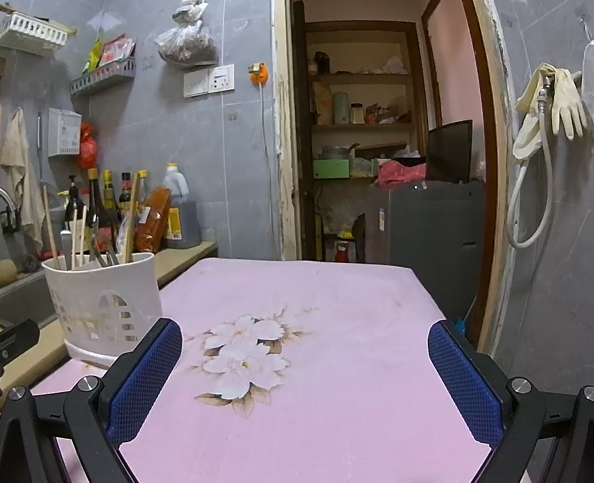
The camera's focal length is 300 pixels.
**please estimate depth for point (230, 282)
I need it in m. Digits only.**
0.55

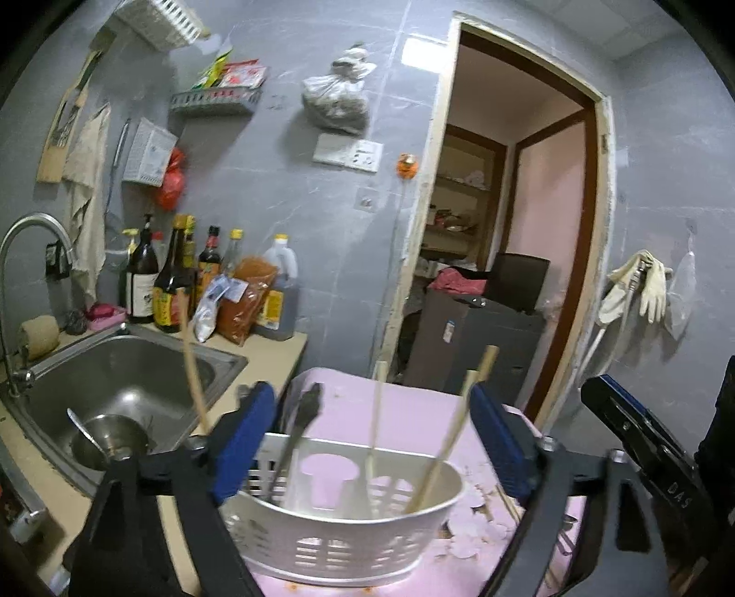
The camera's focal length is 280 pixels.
**please estimate depth for point (270, 313)
I need it in m. Digits only.**
0.64

